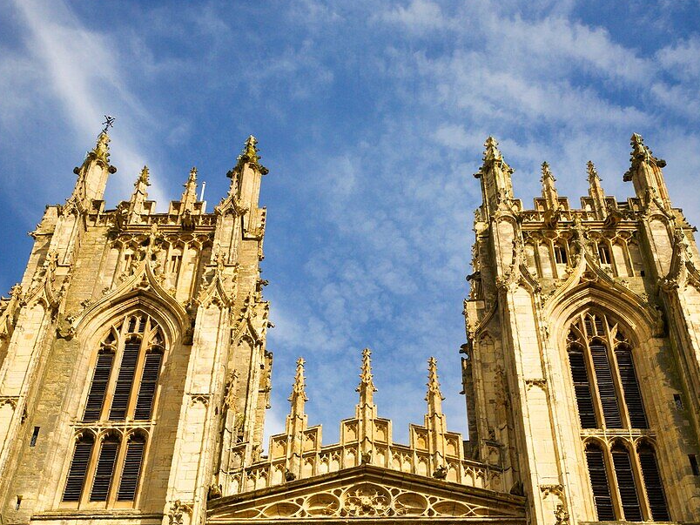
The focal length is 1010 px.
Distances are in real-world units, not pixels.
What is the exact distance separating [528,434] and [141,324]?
1318 centimetres

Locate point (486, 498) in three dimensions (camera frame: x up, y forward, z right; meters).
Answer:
(-5.99, 25.61, 3.46)

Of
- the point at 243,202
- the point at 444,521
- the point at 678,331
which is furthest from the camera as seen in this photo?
the point at 243,202

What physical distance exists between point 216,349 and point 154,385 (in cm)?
258

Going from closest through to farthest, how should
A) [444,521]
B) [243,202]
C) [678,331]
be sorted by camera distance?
[444,521] → [678,331] → [243,202]

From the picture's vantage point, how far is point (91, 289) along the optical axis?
33.1 meters

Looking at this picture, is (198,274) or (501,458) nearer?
(501,458)

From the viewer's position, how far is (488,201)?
36.4m

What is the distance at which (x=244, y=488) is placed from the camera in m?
26.5

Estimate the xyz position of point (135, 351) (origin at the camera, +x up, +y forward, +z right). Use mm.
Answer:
(-2773, 31577, -6701)

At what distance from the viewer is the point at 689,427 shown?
27793 millimetres

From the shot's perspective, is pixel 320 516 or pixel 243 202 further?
pixel 243 202

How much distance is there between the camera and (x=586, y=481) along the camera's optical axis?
26970 millimetres

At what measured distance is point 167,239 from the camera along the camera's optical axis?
3507 cm

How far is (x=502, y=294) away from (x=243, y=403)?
8.50 meters

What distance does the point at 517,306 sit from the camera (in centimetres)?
3018

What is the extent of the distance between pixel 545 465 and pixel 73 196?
19286mm

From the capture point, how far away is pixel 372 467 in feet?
85.5

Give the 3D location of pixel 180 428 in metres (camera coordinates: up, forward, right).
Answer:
(-4.40, 26.76, -4.48)

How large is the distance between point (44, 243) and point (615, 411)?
63.2 ft

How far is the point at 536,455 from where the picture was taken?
25642mm

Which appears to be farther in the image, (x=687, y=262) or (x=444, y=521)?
(x=687, y=262)

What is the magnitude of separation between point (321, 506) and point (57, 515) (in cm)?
680
